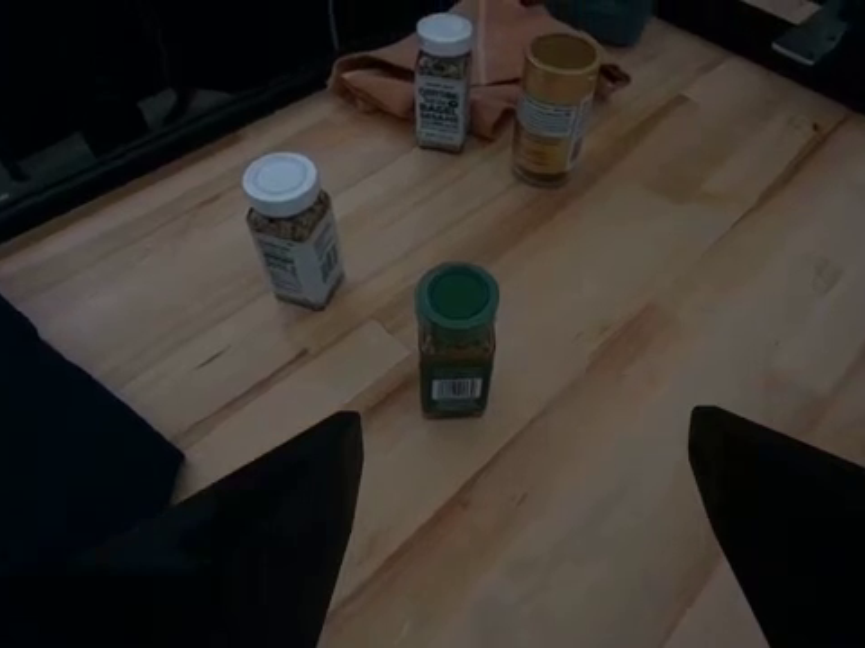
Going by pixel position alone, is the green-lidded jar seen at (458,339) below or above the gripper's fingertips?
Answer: In the 2D image, the green-lidded jar seen at (458,339) is above the gripper's fingertips.
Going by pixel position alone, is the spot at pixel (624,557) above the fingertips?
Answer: No.
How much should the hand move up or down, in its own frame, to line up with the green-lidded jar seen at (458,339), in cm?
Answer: Shift 5 centimeters down.
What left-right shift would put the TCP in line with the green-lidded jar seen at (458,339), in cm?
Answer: It's 2 centimeters to the left.
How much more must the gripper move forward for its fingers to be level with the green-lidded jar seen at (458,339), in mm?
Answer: Estimated 190 millimeters.
